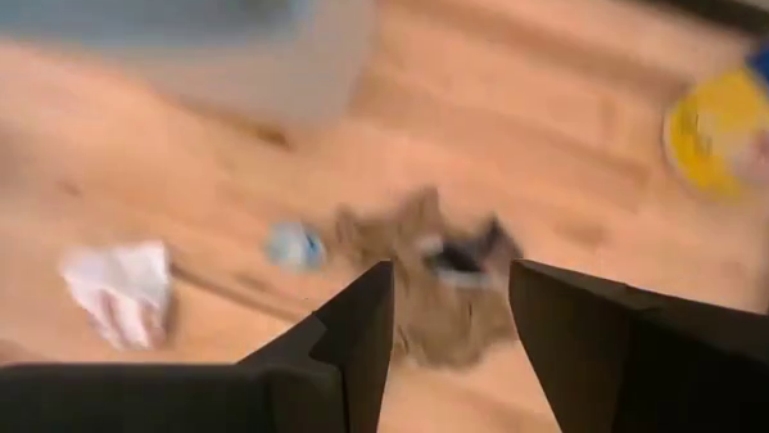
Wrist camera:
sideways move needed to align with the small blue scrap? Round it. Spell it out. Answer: Ten centimetres to the left.
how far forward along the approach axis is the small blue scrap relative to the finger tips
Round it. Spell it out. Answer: Twenty centimetres.
